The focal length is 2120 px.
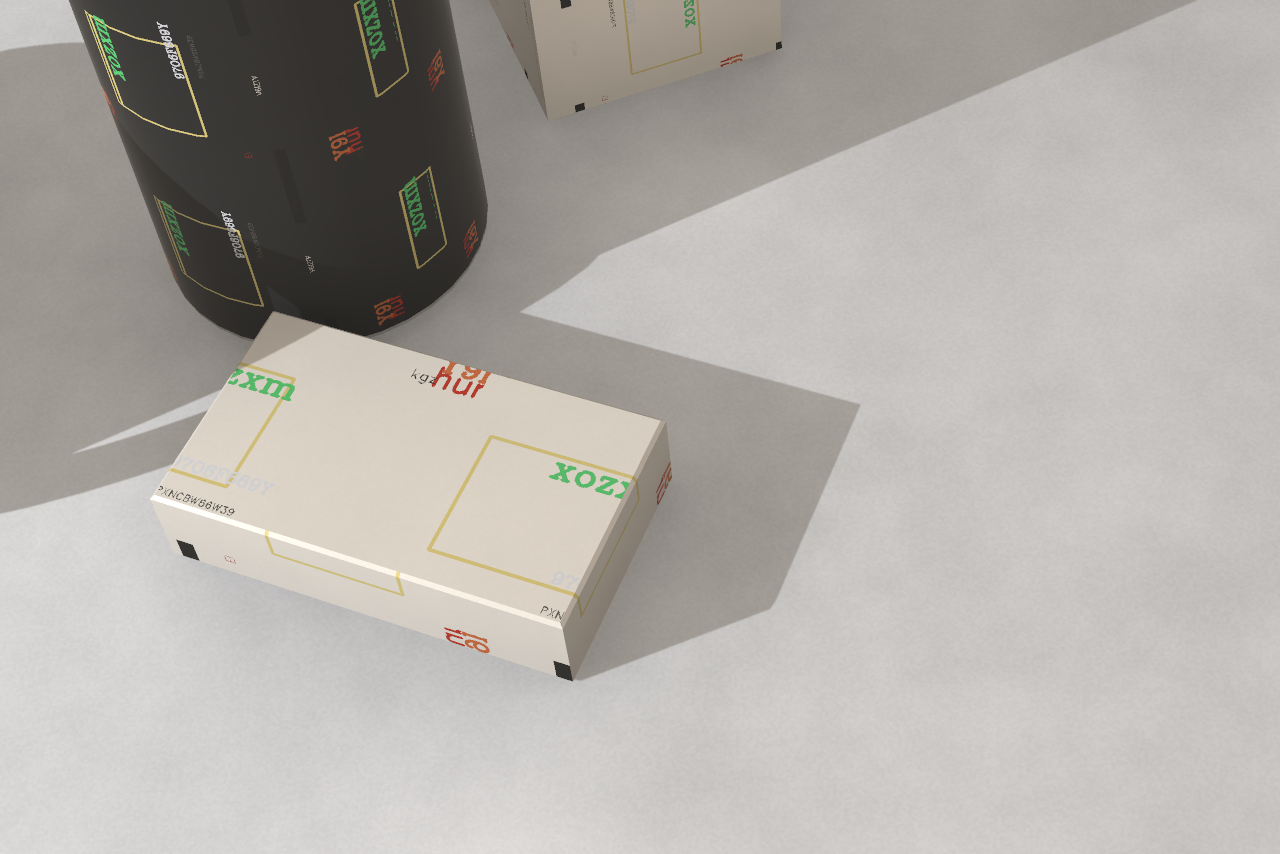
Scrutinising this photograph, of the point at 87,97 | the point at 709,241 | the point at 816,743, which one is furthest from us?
the point at 87,97

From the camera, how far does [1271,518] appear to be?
0.424m

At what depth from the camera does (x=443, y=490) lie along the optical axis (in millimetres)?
418

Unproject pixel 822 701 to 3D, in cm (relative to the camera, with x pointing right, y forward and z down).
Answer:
(3.5, 40.7, 5.3)

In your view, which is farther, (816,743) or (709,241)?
(709,241)

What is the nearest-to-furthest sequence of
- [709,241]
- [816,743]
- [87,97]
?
[816,743], [709,241], [87,97]

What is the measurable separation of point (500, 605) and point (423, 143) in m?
0.101

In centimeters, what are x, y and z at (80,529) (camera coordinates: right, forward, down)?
(-11.8, 44.5, 2.2)

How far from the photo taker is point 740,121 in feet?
1.652

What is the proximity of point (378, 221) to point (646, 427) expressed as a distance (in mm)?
72

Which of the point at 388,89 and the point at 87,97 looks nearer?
the point at 388,89

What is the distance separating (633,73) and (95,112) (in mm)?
134

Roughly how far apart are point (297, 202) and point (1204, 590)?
0.645ft

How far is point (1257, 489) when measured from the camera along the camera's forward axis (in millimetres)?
429

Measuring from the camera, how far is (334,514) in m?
0.417

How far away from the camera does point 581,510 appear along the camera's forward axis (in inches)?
16.25

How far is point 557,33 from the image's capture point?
48.8 centimetres

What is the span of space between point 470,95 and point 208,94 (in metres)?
0.120

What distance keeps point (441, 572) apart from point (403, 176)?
0.086 metres

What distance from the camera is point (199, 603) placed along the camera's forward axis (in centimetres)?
43.1

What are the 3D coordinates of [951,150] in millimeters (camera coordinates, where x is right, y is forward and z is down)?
(72, 492, -64)

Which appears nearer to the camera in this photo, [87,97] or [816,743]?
[816,743]

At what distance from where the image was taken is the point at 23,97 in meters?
0.528
